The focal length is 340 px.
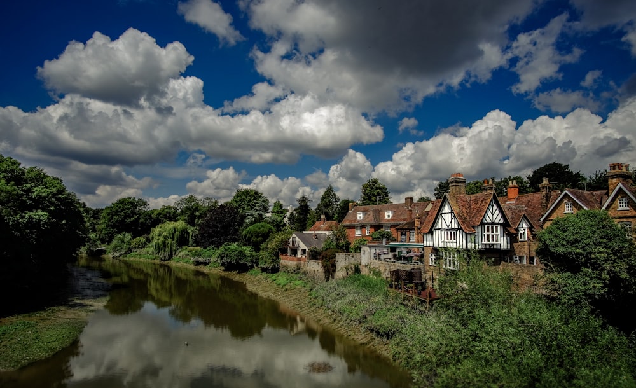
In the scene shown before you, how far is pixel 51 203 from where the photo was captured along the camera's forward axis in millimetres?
29844

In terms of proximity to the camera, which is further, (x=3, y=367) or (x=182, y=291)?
(x=182, y=291)

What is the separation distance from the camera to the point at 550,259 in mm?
21016

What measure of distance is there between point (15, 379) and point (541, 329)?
79.9ft

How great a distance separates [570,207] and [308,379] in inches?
978

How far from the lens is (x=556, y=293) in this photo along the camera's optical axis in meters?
19.4

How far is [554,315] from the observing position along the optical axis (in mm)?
15656

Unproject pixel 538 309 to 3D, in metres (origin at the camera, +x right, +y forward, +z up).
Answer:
(10.48, 16.25, -5.49)

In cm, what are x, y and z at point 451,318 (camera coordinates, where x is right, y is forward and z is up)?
(732, 1867, -680)

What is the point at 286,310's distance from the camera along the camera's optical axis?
104 feet

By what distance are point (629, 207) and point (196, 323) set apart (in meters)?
33.6

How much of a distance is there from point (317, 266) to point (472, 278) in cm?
2163

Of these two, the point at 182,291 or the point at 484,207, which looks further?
the point at 182,291

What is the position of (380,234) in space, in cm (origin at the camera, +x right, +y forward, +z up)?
(776, 4231, -500)

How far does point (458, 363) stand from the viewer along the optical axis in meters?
14.5

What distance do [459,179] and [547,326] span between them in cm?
1598

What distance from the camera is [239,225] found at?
6328 cm

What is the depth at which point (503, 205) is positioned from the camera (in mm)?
31234

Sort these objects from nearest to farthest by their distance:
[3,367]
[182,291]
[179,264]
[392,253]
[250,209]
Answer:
[3,367]
[392,253]
[182,291]
[179,264]
[250,209]

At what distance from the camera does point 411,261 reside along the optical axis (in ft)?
101

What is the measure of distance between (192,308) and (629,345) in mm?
31472

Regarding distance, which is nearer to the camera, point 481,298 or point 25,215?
point 481,298

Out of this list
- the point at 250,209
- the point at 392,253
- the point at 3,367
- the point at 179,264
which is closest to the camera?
the point at 3,367
